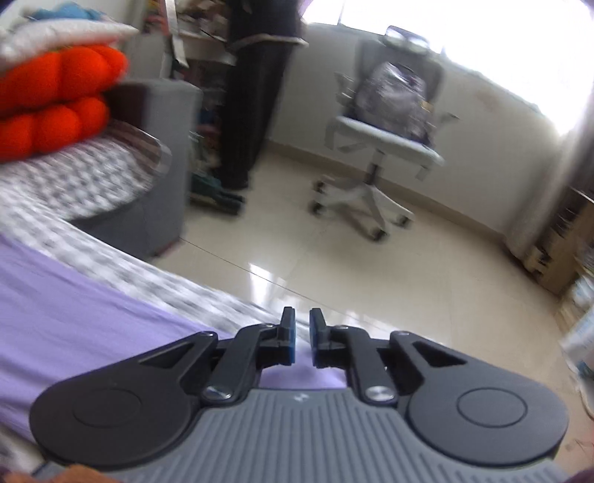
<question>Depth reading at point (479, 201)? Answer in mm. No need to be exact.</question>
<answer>1606 mm.</answer>
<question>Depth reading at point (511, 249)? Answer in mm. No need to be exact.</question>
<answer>1483 mm.</answer>
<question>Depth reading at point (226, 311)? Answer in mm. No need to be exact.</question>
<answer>199 mm.</answer>
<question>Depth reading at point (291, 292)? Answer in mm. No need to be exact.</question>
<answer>812 mm.</answer>
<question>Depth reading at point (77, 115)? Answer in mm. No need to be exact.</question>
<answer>396 mm.</answer>
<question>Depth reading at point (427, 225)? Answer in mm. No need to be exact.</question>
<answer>1537 mm.</answer>
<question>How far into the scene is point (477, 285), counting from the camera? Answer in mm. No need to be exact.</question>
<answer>1118 mm.</answer>
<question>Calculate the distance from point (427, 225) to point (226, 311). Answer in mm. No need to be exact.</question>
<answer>1584 mm.</answer>
